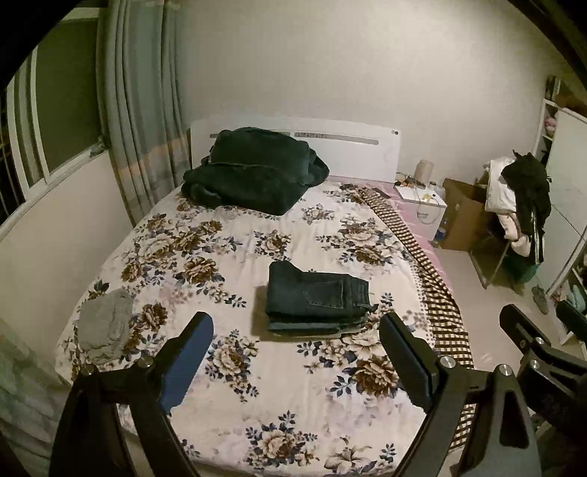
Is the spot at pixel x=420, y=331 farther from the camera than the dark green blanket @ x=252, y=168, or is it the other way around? The dark green blanket @ x=252, y=168
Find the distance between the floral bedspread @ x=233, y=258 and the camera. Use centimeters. Approximately 98.8 centimeters
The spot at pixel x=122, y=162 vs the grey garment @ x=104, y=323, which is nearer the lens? The grey garment @ x=104, y=323
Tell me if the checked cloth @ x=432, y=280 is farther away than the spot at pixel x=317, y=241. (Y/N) N
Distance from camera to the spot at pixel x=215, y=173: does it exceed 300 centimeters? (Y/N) N
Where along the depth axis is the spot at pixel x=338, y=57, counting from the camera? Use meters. Approximately 1.354 meters
